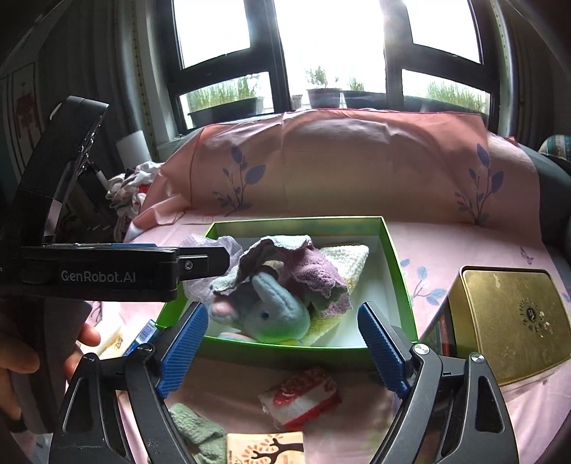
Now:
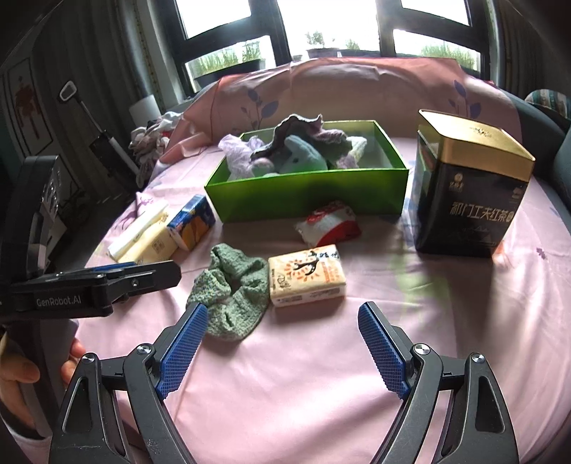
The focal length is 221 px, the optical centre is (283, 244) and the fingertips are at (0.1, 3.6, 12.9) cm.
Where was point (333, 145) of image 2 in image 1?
[318, 293]
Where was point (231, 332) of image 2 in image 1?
out of view
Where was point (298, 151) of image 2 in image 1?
[269, 304]
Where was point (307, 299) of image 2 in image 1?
out of view
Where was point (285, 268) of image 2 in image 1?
[243, 454]
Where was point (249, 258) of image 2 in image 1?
[208, 422]
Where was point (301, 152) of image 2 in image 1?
[273, 306]
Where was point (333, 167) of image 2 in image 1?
[317, 321]
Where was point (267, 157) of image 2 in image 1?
[228, 301]
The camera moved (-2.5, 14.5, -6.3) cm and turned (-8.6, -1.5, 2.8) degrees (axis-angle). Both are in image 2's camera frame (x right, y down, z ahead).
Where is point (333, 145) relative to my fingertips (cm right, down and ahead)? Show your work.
In image 1: (318, 293)
Lens distortion: too large to triangulate
Estimated depth ≈ 27.7 cm
Right of the camera ≈ 6.9 cm
Down from the camera ≈ -13.7 cm
From the fingertips = (right, down, depth) − fingertips = (6.9, -13.7, 27.7) − (0.1, 3.6, 12.9) = (6.8, -17.3, 14.8) cm
Is that point where the fingertips would close? no
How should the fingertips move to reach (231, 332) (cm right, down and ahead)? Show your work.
In image 1: out of view, so can't triangulate
Estimated depth ≈ 18.6 cm
Right of the camera ≈ -4.7 cm
Down from the camera ≈ 8.0 cm
From the fingertips = (right, down, depth) − fingertips = (-4.7, 8.0, 18.6) − (0.1, 3.6, 12.9) = (-4.8, 4.4, 5.7) cm
Is that point where the fingertips would close? no
